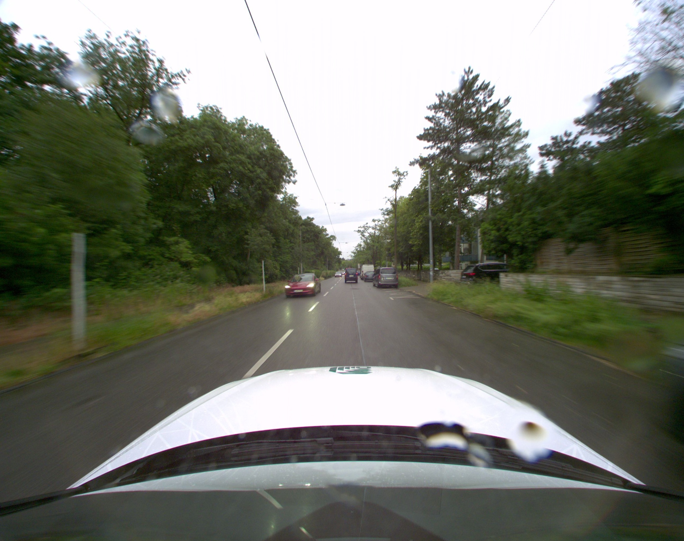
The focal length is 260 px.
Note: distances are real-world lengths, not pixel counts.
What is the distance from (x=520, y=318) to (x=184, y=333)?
8877mm

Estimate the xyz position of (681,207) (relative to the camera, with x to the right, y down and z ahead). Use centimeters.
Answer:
(804, -145, 616)

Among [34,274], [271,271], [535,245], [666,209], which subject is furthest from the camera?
[271,271]

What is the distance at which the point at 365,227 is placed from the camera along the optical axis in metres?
58.0

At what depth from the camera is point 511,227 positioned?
42.1ft

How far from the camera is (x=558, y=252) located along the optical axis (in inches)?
428

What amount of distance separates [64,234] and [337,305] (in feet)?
33.3

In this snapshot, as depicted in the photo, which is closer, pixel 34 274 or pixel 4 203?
pixel 4 203

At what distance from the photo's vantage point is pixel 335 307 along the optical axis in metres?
10.6

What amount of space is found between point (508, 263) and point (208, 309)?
14.8 meters

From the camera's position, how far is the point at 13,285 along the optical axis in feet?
29.1

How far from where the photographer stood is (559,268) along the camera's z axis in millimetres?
10901

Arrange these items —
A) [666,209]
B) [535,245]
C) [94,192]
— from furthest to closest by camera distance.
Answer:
[535,245]
[666,209]
[94,192]

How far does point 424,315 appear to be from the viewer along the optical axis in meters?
8.45

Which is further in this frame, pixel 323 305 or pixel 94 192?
pixel 323 305

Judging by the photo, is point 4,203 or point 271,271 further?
point 271,271

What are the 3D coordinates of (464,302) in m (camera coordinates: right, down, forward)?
(4.67, 1.32, 10.19)

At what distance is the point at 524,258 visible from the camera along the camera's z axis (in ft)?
41.5

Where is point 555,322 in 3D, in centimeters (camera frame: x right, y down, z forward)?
(469, 117, 573)

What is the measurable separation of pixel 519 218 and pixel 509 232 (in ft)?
2.98

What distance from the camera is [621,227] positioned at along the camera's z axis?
326 inches

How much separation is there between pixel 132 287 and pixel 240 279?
550 inches

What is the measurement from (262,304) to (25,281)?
308 inches
